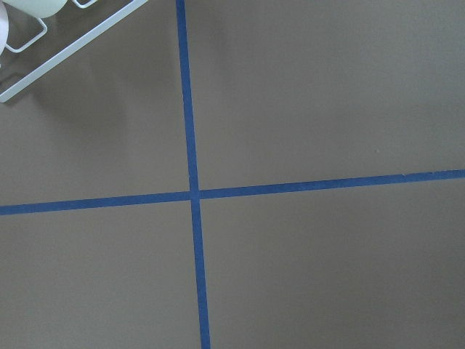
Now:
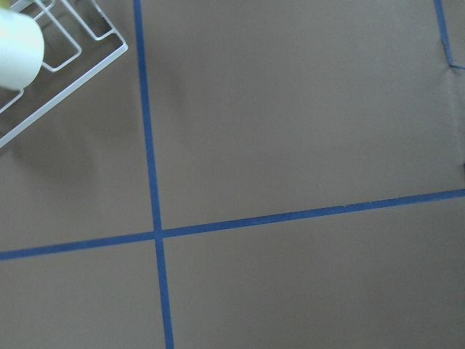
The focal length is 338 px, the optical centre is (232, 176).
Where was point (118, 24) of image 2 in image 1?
out of view
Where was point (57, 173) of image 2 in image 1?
[83, 122]
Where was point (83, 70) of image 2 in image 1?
[114, 6]
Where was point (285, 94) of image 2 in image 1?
[344, 44]
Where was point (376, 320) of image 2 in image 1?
[431, 302]
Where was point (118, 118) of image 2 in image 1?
[152, 63]
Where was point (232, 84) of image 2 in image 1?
[283, 30]
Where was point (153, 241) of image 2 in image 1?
[189, 201]
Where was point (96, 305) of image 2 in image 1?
[124, 270]
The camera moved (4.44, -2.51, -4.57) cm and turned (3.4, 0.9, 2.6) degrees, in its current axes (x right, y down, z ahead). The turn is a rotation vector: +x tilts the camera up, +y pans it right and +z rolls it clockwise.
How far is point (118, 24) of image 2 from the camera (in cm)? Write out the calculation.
In image 1: out of view, so can't triangulate
Estimated depth: about 43.3 cm
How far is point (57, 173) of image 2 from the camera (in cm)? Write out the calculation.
In image 1: (83, 122)
Lens distortion: small
Without the rotation = (83, 122) rotated by (-3.4, -0.9, -2.6) degrees = (76, 149)
Parallax in y = 149 - 173 = -24 px
Pixels from centre = 149 - 176 = -27 px
Depth = (focal length * move down - pixels from centre * move ahead) / parallax = (338 * (-2.51) - (-27) * (-4.57)) / (-24) = (-848.38 - 123.39) / (-24) = -971.77 / (-24) = 40.5 cm
